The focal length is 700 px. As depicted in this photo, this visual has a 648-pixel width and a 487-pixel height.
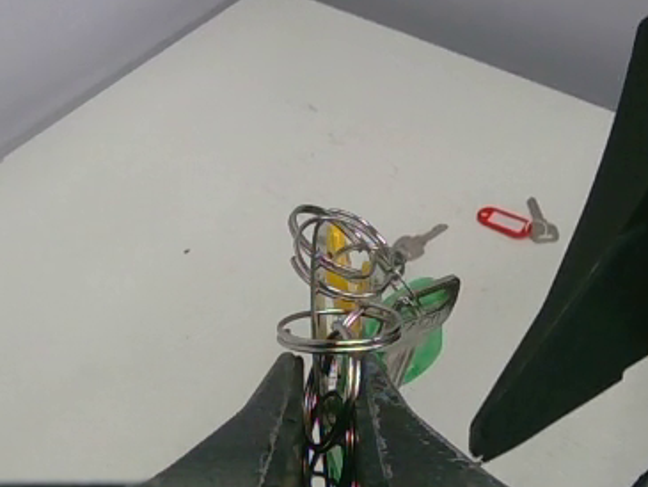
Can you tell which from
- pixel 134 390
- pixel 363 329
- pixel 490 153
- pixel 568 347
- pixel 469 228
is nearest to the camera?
pixel 363 329

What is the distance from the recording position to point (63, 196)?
25.53 inches

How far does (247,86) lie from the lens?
747 mm

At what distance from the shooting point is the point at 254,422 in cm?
10.1

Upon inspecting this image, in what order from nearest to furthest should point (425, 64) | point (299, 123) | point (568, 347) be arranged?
point (568, 347) → point (299, 123) → point (425, 64)

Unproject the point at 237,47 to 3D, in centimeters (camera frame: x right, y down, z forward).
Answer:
(-9.7, -22.0, 79.7)

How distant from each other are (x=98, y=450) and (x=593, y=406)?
1.140 feet

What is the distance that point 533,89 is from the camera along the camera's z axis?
2.375 ft

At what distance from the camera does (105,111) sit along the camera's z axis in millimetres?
730

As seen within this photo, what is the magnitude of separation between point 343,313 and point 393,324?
0.012 meters

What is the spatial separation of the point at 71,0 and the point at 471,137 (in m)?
0.423

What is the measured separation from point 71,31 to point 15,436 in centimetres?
43.1

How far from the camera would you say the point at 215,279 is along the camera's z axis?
573 millimetres

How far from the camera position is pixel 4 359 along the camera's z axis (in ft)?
1.740

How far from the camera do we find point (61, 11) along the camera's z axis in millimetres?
709

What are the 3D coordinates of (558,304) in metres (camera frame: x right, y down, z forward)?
(0.061, 0.016, 0.180)

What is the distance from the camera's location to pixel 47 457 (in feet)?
1.556

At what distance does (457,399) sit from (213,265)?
0.228m

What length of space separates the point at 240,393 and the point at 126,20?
476 mm

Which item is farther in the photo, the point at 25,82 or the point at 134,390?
the point at 25,82

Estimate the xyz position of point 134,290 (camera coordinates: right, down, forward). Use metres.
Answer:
(-0.155, 0.039, 0.570)

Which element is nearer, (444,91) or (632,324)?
(632,324)

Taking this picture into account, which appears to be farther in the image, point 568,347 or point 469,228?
point 469,228
